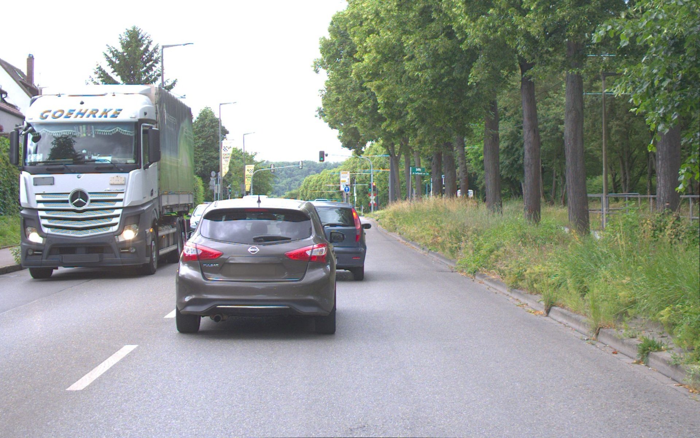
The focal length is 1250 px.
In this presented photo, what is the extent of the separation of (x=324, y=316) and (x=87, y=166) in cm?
1290

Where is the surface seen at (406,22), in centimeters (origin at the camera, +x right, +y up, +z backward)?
(173, 563, -3686)

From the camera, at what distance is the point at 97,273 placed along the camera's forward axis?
26.2 m

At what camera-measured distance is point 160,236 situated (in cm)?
2509

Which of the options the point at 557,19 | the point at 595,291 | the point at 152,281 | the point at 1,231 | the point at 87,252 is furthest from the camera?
the point at 1,231

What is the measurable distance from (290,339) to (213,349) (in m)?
1.04

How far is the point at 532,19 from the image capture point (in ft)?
66.9

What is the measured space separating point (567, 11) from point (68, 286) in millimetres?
9920

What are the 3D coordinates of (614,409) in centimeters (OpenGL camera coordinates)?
(197, -143, -921)

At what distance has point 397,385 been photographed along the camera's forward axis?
10365mm

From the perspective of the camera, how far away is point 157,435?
8069 millimetres

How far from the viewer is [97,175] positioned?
24.8 meters

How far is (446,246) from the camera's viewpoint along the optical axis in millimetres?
35337

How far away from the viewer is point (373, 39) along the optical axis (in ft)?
143

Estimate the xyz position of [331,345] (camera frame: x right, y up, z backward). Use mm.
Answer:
(-166, -1362, -13059)

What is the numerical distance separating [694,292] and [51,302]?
35.6ft

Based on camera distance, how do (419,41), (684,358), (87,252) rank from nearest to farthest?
(684,358) → (87,252) → (419,41)

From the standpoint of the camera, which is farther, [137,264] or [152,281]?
[137,264]

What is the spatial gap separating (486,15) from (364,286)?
5716 millimetres

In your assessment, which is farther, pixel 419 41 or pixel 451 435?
pixel 419 41

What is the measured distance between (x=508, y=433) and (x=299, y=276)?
17.2 ft

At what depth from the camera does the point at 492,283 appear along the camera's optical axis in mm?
23384

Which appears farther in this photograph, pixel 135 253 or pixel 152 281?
pixel 135 253
